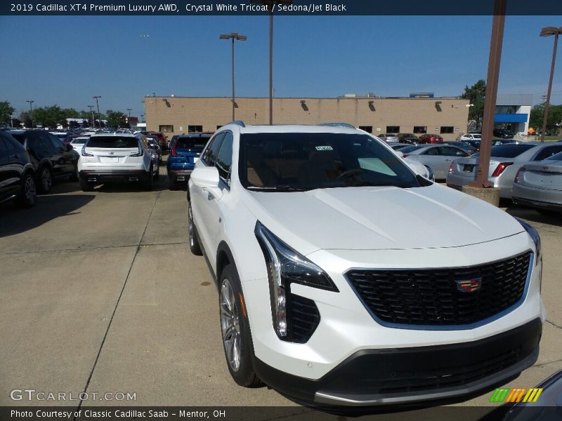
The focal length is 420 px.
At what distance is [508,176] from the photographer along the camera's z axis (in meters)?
8.65

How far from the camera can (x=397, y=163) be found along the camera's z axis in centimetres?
397

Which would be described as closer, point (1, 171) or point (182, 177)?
point (1, 171)

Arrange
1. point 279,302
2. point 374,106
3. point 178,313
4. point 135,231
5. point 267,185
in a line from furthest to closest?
point 374,106 → point 135,231 → point 178,313 → point 267,185 → point 279,302

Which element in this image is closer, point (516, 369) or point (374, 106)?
point (516, 369)

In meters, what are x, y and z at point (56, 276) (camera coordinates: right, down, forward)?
(-2.59, 0.77, 4.82)

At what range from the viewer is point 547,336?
3488mm

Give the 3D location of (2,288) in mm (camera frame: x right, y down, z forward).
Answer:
(-2988, 833, 4488)

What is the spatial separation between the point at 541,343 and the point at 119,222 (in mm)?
6651

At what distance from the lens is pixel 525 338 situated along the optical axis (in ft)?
7.46

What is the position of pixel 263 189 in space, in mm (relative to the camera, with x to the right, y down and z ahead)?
(-138, -165, 3217)

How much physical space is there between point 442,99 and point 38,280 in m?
52.9

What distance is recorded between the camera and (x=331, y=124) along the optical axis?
5.05 metres

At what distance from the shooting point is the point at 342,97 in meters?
49.0

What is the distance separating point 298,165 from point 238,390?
1860 mm

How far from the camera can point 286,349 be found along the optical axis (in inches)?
83.0

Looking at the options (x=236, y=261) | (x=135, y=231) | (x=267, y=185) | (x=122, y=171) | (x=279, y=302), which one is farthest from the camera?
(x=122, y=171)

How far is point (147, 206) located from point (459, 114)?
50.2 metres

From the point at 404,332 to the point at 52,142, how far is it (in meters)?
12.5

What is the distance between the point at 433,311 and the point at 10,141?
8.97 metres

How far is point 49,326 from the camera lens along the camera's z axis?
3645 millimetres

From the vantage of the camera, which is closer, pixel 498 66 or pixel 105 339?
pixel 105 339

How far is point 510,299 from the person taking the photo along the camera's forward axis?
7.61 ft
